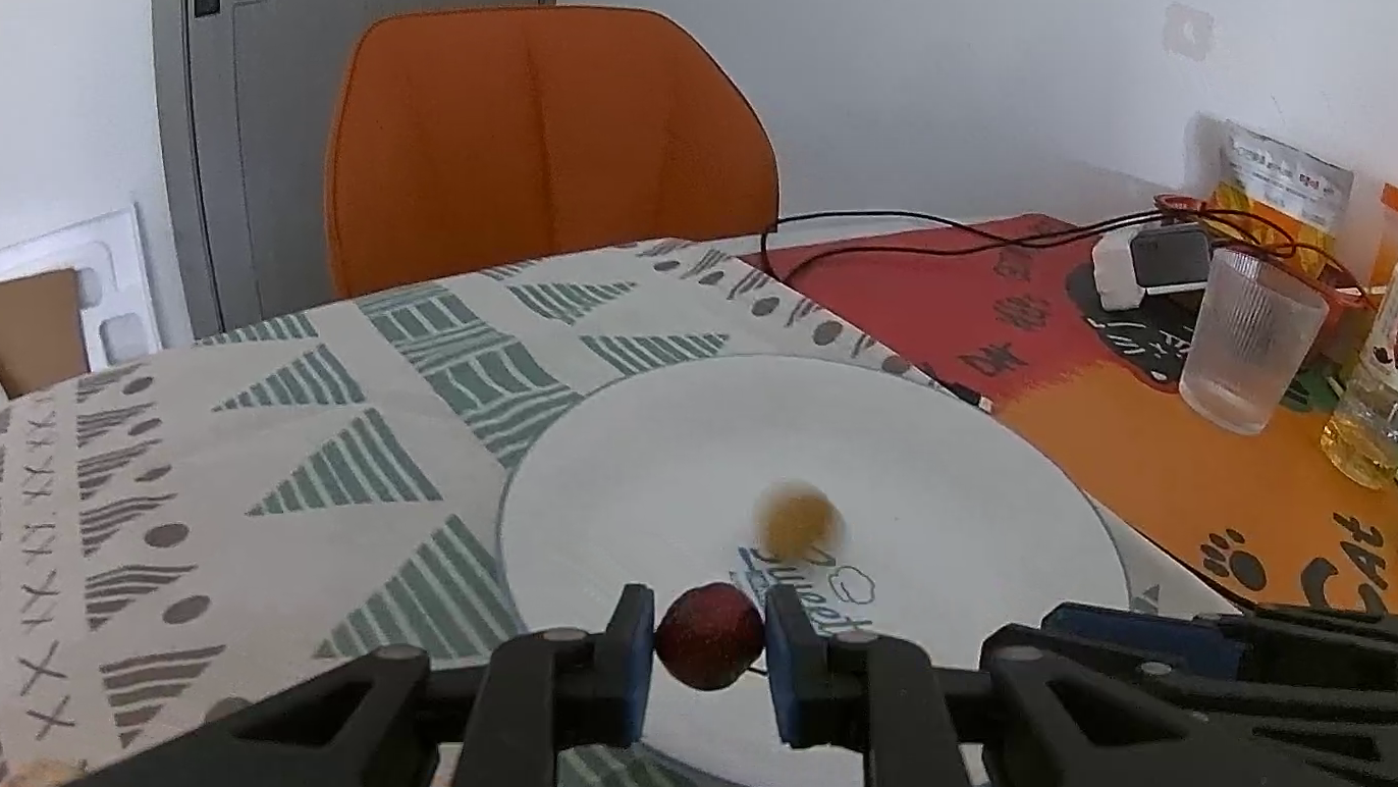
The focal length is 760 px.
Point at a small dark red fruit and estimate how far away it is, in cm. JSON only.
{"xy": [711, 632], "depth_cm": 12.9}
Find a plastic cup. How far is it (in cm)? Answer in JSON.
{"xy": [1260, 319], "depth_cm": 36.8}
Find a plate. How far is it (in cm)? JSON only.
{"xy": [966, 531], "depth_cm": 27.5}
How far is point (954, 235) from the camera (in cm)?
64.6
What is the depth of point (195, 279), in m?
1.281
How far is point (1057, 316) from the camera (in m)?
0.522
